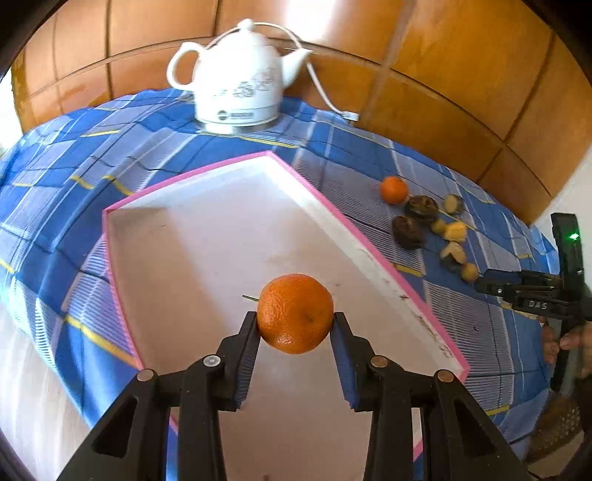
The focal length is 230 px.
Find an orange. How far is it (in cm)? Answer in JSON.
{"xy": [295, 306], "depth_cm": 9.7}
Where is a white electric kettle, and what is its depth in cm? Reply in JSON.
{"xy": [241, 77], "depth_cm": 24.2}
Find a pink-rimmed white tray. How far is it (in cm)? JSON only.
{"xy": [206, 236], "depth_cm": 19.1}
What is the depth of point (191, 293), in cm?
16.0
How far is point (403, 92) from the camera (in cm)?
36.3
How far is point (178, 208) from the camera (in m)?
0.202
